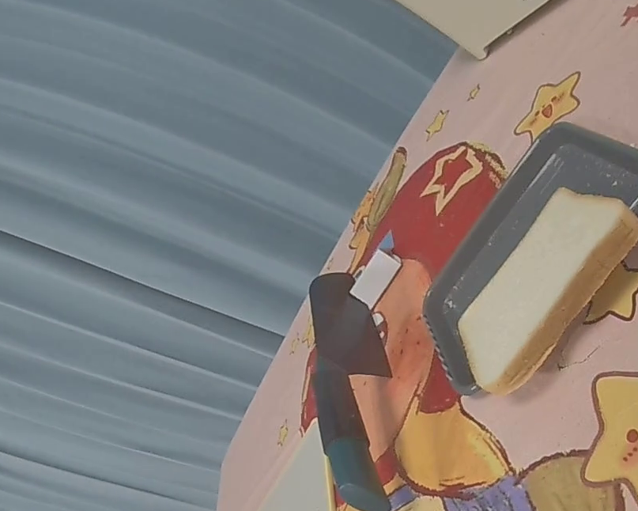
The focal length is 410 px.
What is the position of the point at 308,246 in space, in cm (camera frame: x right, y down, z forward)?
(-3.0, -2.7, 120.9)

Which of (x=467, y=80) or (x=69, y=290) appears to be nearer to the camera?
(x=467, y=80)

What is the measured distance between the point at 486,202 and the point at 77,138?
3.672ft

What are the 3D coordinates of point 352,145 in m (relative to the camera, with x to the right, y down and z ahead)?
(0.081, -0.278, 1.066)

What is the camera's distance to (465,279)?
0.25 meters

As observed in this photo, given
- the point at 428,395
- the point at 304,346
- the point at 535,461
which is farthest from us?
the point at 304,346

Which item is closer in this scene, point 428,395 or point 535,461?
point 535,461

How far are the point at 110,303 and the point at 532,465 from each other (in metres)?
1.30

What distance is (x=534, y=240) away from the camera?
0.644ft

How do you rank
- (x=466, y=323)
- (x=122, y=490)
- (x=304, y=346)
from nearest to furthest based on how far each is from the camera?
(x=466, y=323) < (x=304, y=346) < (x=122, y=490)

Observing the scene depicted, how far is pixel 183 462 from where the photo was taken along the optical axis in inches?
64.38

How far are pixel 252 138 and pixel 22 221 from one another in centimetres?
70.0

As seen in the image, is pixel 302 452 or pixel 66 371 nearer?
pixel 302 452

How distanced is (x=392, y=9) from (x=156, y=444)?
172.5 cm

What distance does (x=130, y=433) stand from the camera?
60.30 inches

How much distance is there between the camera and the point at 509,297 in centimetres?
18.5

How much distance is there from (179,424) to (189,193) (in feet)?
3.04

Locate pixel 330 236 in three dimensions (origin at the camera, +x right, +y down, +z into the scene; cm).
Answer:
(3.3, -5.6, 120.5)

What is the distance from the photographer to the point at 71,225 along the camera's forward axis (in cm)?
113.0

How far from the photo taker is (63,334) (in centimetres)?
128.6

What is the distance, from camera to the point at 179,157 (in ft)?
3.55

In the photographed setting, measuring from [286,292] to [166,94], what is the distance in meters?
0.63

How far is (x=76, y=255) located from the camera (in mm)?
1136
